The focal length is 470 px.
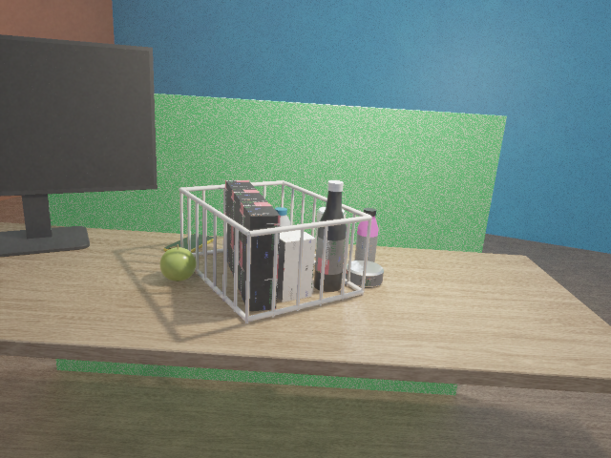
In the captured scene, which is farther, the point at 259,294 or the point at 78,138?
the point at 78,138

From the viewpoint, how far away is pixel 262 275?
88.3cm

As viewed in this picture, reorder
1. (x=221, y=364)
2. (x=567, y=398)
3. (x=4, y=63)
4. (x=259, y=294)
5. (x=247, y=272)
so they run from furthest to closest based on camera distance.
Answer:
(x=567, y=398) → (x=4, y=63) → (x=259, y=294) → (x=247, y=272) → (x=221, y=364)

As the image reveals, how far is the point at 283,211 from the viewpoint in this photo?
3.793ft

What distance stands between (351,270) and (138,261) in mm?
491

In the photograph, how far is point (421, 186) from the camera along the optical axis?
159.7cm

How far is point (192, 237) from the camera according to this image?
1.262 metres

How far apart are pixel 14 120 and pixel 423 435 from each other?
1.522 m

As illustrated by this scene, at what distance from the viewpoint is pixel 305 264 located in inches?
37.20

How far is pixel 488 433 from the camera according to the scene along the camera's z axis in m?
1.645

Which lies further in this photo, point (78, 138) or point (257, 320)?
point (78, 138)

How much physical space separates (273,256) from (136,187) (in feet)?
1.814

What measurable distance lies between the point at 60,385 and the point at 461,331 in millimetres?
1531

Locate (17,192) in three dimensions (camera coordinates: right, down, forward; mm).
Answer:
(-680, -87, 1122)

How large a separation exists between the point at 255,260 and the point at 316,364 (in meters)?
0.221

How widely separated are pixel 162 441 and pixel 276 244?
3.358ft

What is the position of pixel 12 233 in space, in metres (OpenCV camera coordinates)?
(-0.740, 0.011, 1.201)

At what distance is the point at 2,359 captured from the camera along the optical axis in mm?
1884

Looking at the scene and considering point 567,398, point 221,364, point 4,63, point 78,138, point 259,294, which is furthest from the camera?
point 567,398

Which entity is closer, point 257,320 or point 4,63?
point 257,320

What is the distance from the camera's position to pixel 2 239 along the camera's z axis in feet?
3.800

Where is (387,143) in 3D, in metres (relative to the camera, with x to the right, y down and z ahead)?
(0.267, -0.280, 1.556)

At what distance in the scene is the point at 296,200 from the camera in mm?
1619
